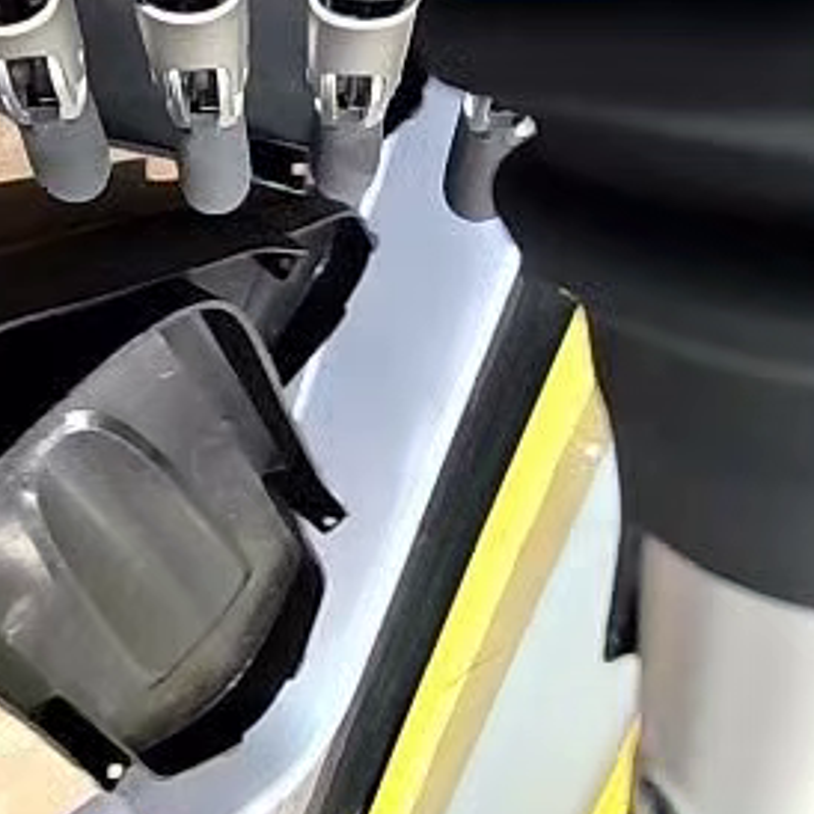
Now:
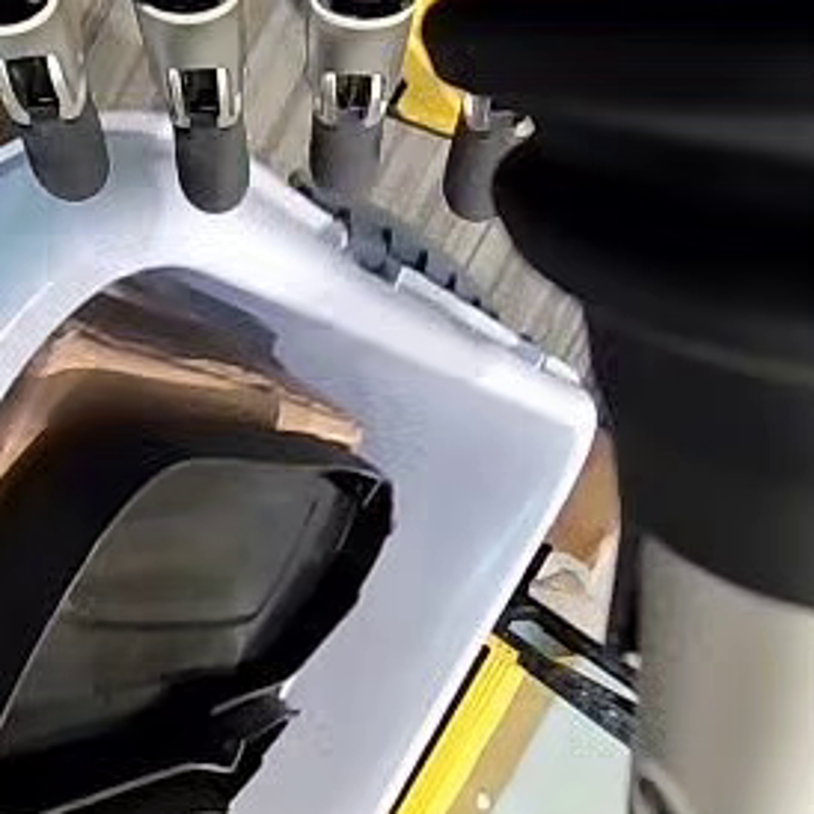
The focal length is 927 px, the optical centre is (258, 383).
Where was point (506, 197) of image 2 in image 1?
on the gripper
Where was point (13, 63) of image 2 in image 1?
on the gripper
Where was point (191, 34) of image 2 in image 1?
on the gripper
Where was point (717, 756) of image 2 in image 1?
on the gripper
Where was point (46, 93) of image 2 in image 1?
on the gripper
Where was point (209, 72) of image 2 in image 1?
on the gripper
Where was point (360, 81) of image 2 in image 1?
on the gripper
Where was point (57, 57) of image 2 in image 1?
on the gripper
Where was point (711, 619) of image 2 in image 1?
on the gripper
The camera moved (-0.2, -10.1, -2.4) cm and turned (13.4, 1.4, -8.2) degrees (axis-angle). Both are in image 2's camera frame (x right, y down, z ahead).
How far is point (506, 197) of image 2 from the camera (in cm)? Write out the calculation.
In image 1: it moves with the camera, so can't triangulate
Estimated depth: about 7.3 cm
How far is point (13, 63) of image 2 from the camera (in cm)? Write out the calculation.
In image 1: it moves with the camera, so can't triangulate
Estimated depth: about 13.1 cm
